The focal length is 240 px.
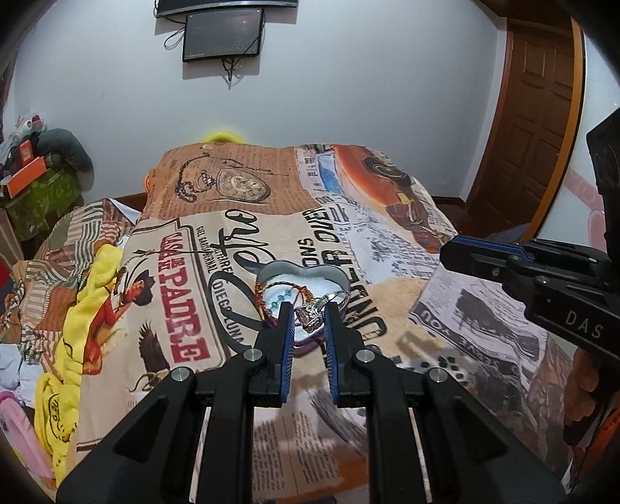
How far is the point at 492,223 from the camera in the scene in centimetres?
160.7

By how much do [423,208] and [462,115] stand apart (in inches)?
61.36

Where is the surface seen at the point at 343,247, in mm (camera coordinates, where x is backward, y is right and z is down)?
(-351, 49, -3)

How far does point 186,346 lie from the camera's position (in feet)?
0.66

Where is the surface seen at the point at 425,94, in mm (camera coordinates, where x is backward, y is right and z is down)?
(-1251, 797, -1074)

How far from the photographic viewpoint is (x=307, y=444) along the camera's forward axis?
0.14m

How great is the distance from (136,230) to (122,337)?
23.1 centimetres

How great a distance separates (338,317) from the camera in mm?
106

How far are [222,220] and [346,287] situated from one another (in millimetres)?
249

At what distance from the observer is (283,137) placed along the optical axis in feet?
4.18

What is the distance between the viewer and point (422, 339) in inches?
8.31

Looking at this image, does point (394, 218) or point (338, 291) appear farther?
point (394, 218)

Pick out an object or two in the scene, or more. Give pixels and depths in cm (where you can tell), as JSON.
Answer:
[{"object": "heart tin", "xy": [341, 279], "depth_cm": 26.1}, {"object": "newspaper-print bedspread", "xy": [186, 310], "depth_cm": 23.0}, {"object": "heart-shaped tin", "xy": [304, 271], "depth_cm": 27.0}, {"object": "glossy brown wooden door", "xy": [538, 116]}, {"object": "glittering silver metal ring", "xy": [310, 313]}]

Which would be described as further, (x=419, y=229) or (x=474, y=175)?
(x=474, y=175)

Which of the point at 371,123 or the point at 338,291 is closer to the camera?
the point at 338,291

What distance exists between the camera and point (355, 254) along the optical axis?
342 millimetres

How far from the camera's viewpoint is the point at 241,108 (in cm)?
109.7

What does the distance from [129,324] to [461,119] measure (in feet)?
7.18
